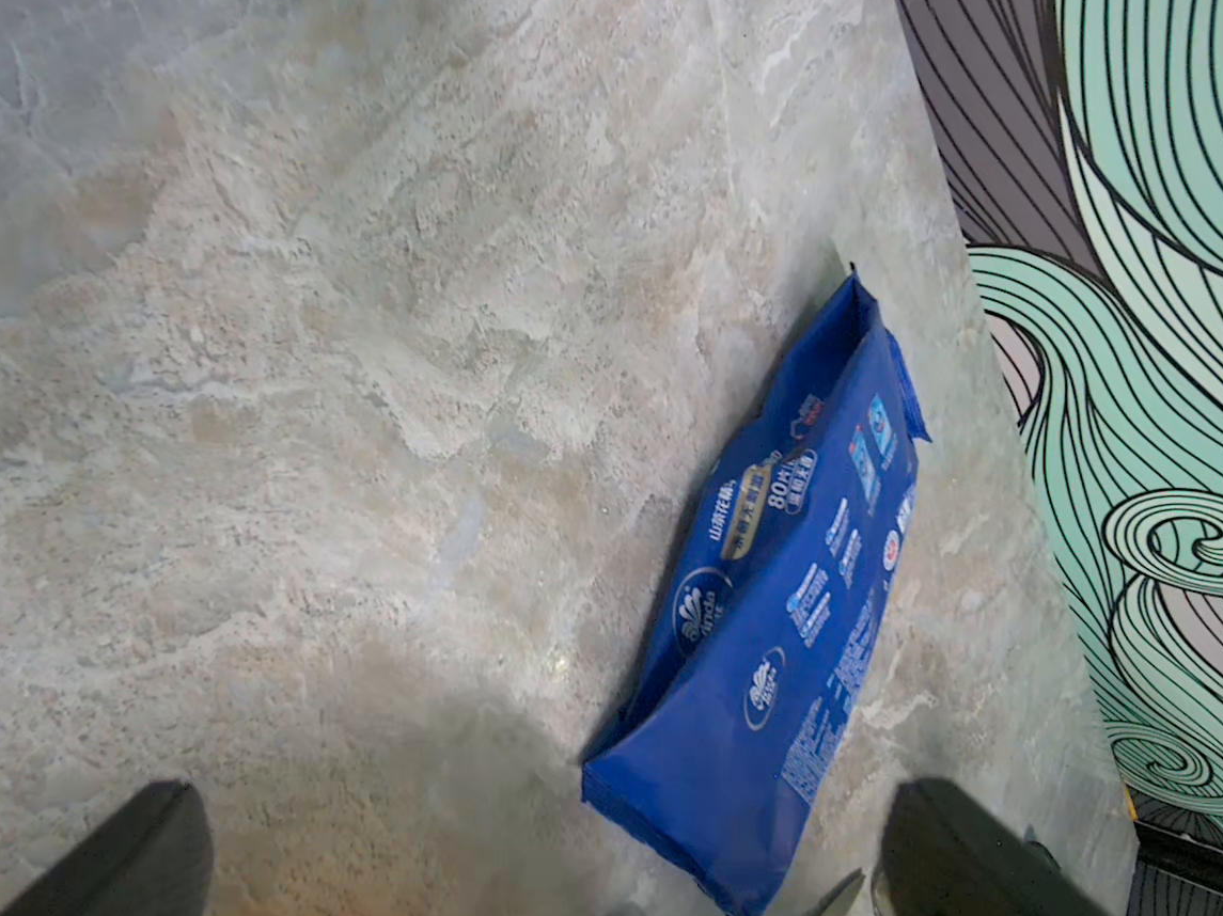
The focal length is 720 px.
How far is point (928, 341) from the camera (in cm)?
40.6
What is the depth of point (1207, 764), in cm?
69.3
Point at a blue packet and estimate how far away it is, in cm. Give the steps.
Location: (706, 763)
Edge pixels: (667, 858), (893, 340)
Size in the image = √((893 − 667)² + (858 − 340)²) = 565 px
True size ≈ 20.6 cm
Depth = focal length × true size ÷ size in the image = 720 × 20.6 ÷ 565 = 26.3 cm
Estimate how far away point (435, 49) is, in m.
0.198
